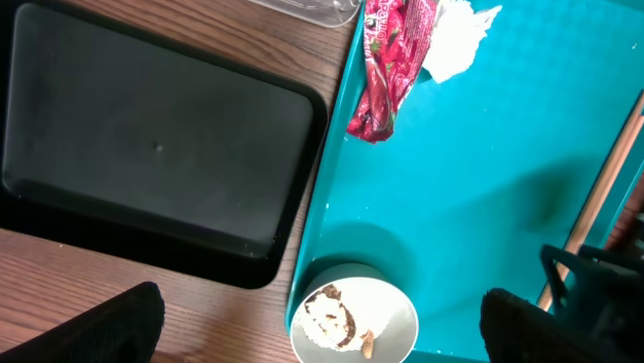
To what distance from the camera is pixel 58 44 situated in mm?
270

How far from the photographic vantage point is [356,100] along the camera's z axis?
0.956ft

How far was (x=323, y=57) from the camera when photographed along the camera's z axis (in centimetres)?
28.6

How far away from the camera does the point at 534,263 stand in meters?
0.357

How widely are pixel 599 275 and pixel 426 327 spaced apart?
18.5 cm

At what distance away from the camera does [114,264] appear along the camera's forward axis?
1.088ft

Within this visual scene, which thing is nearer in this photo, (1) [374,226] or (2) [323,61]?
(2) [323,61]

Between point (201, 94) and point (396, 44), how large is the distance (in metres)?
0.167

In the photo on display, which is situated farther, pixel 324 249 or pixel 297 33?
pixel 324 249

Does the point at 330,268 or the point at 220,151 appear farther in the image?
the point at 330,268

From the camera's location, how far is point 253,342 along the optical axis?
0.370 m

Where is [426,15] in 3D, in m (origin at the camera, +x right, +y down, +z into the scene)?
(0.076, -0.121, 0.242)

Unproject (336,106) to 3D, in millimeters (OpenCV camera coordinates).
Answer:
(12, -65, 289)

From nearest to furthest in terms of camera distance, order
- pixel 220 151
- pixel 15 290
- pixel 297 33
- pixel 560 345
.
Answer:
pixel 560 345 → pixel 297 33 → pixel 220 151 → pixel 15 290

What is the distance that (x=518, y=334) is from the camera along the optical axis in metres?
0.078

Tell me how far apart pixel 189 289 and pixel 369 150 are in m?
0.232

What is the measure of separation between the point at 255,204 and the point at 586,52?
332 mm

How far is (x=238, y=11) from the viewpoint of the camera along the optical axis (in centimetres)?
27.2

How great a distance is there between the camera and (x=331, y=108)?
298mm

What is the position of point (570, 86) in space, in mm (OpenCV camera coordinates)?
(229, -87, 304)

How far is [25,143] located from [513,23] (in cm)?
43.7

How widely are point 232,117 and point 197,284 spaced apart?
0.177 m

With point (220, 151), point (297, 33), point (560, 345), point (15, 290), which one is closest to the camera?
point (560, 345)
